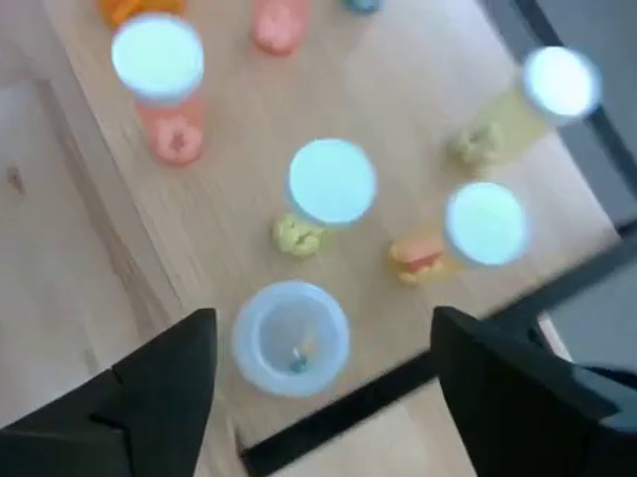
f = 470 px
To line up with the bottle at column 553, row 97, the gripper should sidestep right.
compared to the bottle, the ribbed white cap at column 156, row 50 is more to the left in this shot.
